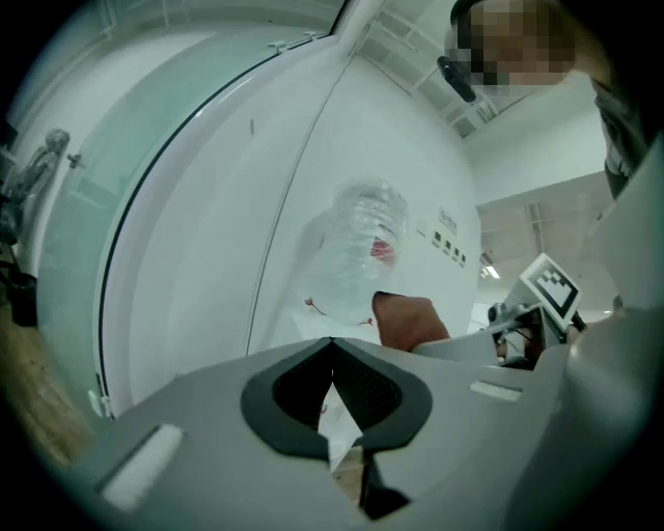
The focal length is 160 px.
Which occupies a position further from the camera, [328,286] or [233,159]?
[233,159]

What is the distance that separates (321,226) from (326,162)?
0.32 m

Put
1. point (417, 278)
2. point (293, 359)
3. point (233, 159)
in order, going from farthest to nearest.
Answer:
point (417, 278) > point (233, 159) > point (293, 359)

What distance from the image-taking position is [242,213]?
0.53m

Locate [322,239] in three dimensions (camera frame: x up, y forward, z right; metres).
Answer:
(0.095, 0.628, -0.034)

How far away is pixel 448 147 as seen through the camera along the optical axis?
43.04 inches

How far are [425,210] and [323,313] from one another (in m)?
0.89

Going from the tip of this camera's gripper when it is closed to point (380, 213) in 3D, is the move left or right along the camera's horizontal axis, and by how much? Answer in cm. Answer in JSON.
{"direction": "right", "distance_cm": 13.9}

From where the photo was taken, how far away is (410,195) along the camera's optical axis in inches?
32.46

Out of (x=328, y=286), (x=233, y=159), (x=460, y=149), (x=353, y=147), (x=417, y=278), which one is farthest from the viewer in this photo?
(x=460, y=149)

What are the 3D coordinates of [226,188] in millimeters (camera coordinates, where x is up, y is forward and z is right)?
(285, 505, -398)

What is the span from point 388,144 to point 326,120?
0.40 metres

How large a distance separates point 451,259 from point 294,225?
3.487 feet

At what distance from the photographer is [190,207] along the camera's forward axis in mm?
438

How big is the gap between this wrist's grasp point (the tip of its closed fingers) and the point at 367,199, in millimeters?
425

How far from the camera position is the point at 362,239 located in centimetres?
41.9

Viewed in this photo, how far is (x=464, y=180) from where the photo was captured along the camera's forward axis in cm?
112.2

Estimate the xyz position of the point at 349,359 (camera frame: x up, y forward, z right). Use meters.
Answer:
(-0.057, 0.084, 0.011)

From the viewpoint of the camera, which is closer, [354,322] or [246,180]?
[354,322]

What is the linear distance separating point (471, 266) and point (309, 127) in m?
1.53

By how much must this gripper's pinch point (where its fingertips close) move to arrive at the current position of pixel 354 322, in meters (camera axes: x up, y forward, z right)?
(-0.121, 0.329, 0.062)

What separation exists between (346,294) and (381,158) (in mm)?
797

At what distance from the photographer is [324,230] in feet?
2.08

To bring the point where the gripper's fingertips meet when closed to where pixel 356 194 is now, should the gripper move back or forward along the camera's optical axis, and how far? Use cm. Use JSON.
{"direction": "forward", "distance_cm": 34.7}

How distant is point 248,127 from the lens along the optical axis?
1.575 ft

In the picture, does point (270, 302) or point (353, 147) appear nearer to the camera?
point (270, 302)

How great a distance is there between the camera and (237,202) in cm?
52.2
